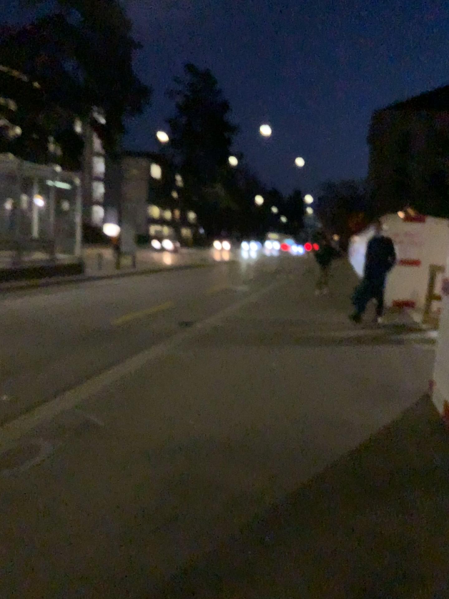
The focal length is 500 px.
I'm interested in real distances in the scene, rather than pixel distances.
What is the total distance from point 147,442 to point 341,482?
4.10 feet

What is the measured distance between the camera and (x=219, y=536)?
228 centimetres

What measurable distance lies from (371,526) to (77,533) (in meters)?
1.38

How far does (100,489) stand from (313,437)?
1.55 metres

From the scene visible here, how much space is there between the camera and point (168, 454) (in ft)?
10.3

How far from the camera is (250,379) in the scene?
4.98m

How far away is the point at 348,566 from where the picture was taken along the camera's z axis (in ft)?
6.95

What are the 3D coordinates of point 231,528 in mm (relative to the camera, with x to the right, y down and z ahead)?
(37, 1094, 2334)

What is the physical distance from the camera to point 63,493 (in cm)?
259

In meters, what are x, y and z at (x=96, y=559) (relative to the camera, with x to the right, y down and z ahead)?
(-0.53, 1.10, 2.08)

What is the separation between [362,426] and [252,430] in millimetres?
870

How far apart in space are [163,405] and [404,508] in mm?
2049

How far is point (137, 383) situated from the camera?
15.3ft

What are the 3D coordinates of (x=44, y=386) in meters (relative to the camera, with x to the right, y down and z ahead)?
(-1.62, 0.84, 4.56)

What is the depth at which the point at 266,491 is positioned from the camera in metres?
2.71

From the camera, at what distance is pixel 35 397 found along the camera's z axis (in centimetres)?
420

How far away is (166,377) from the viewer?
4.93m
